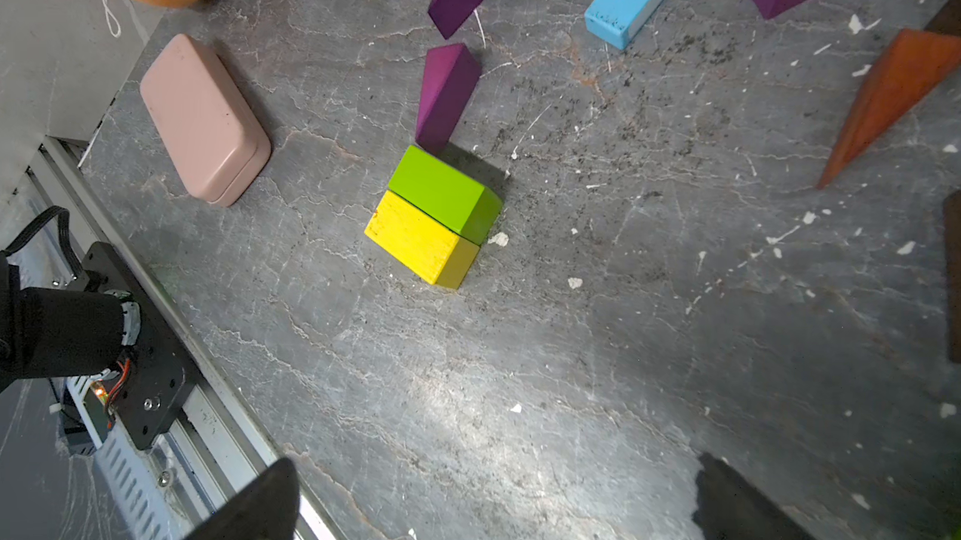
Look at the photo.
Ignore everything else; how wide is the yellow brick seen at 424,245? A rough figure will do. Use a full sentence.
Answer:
To grasp the yellow brick seen at 424,245, the gripper must open about 3 centimetres.
